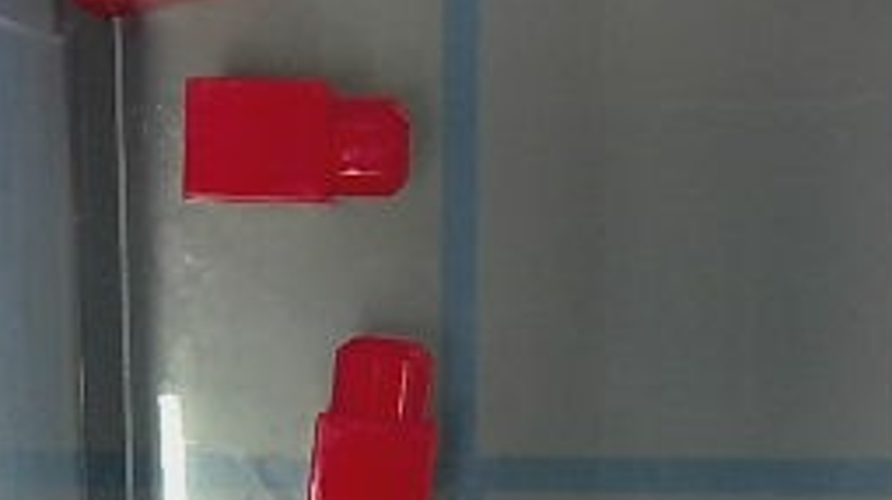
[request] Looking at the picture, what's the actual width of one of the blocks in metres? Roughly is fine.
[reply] 0.03m
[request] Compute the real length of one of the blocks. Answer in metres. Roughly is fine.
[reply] 0.06m
